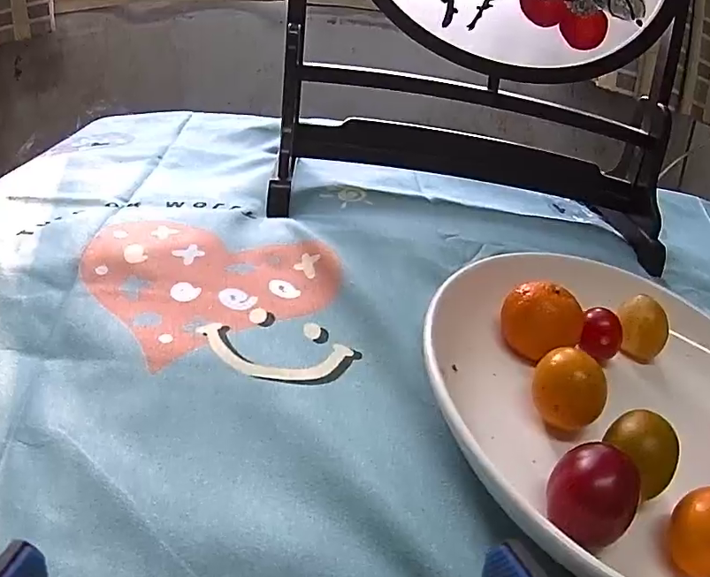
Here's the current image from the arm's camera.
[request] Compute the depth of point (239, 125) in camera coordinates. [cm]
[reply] Around 60.9 cm
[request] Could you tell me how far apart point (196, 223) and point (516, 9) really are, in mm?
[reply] Around 325 mm
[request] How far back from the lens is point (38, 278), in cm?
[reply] Around 27.4 cm
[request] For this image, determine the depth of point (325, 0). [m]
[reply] Around 0.962 m
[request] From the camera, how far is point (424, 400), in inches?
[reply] Around 10.0 in
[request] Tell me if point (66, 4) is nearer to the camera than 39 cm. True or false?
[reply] False
